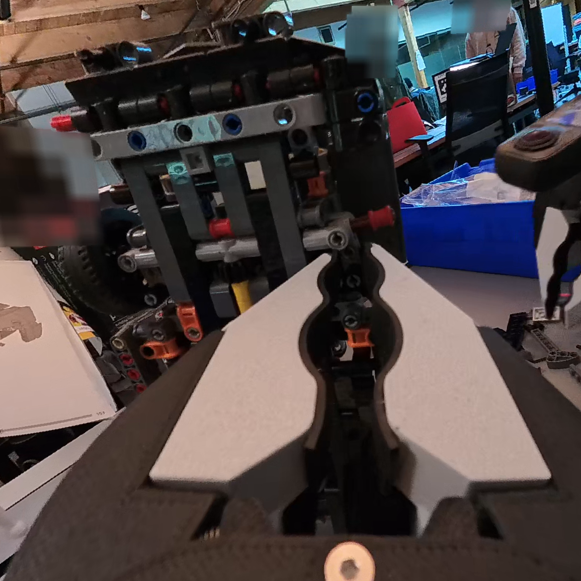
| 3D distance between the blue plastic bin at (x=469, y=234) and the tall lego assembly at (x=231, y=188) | 0.426 m |
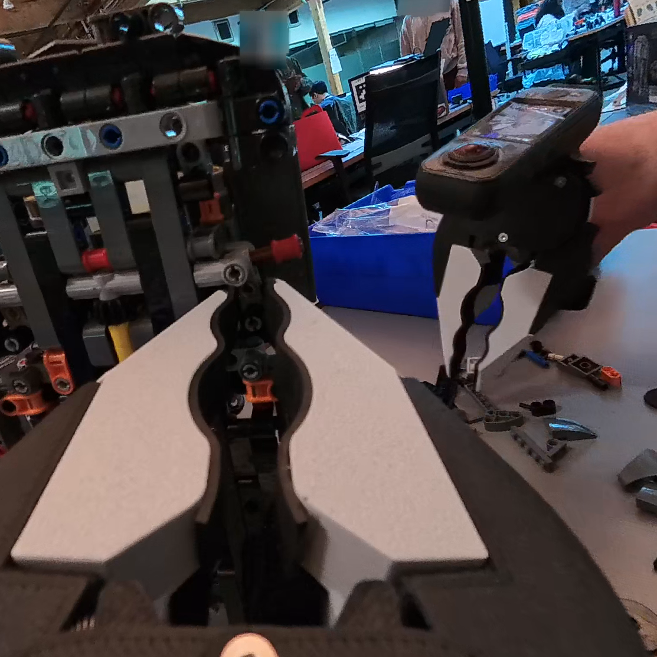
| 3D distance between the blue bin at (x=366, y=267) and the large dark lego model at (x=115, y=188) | 0.445 m |
